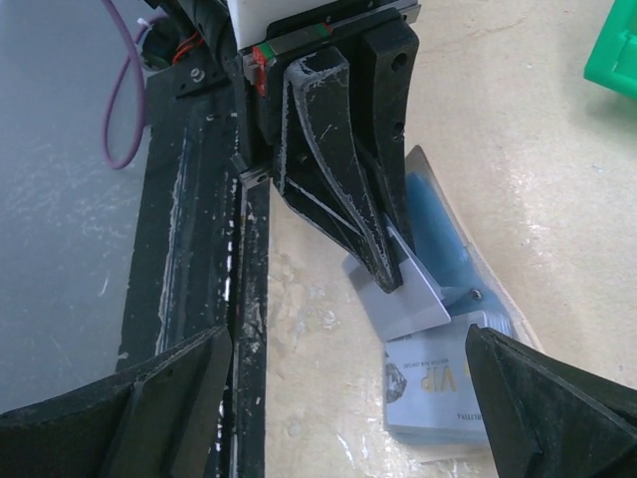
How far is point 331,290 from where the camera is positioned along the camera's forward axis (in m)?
0.312

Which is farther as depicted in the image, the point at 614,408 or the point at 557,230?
the point at 557,230

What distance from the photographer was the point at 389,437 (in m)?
0.260

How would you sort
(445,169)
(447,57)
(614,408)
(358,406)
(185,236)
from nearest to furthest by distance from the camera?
(614,408), (358,406), (445,169), (447,57), (185,236)

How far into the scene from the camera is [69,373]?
404 mm

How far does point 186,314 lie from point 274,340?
0.286ft

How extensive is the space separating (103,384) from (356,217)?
0.418 feet

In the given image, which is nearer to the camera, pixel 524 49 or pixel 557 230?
pixel 557 230

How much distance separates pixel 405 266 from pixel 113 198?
0.353 m

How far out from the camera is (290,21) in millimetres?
156

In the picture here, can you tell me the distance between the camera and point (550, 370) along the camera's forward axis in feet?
0.302

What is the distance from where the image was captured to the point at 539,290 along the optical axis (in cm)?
24.4

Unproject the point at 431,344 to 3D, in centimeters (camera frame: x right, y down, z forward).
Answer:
(6.2, 5.7, 23.0)

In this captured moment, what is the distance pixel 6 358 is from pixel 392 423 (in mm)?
412

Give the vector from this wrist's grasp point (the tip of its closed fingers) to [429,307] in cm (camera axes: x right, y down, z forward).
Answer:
(4.6, -0.3, 6.7)

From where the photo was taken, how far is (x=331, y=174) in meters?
0.183

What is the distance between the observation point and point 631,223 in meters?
0.232

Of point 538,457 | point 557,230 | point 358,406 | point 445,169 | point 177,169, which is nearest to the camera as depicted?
point 538,457

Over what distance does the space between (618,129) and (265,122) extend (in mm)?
218

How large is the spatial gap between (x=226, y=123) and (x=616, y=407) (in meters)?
0.399

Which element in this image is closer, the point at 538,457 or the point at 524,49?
the point at 538,457

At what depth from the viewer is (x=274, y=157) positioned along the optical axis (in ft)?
0.696

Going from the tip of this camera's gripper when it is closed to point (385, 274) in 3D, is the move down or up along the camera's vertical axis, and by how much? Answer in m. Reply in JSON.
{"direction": "up", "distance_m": 0.020}

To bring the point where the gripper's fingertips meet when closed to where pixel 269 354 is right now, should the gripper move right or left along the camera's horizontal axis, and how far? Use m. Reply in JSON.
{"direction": "left", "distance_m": 0.046}

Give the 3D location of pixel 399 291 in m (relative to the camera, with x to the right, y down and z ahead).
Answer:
(0.043, 0.028, 0.226)

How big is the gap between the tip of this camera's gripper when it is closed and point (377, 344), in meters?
0.144

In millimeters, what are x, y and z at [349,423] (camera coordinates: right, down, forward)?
(20, 119, 275)
